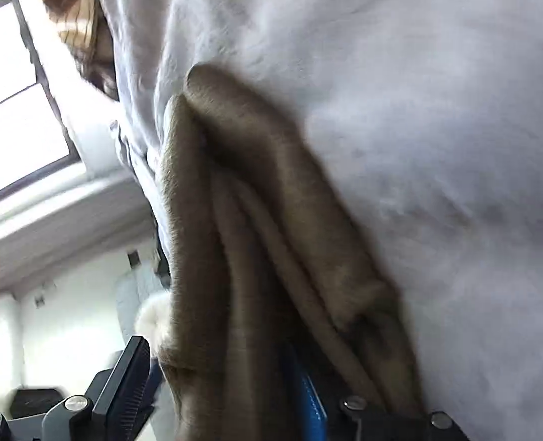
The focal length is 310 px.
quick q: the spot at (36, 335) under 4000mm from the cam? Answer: Yes.
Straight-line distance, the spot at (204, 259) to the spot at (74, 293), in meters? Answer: 2.392m
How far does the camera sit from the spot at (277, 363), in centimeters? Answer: 10.1cm.
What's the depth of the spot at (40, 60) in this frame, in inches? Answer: Estimated at 47.1in.
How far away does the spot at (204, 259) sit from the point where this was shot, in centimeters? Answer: I'd say 10.8cm.
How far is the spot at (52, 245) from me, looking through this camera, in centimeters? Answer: It's about 187.1cm away.
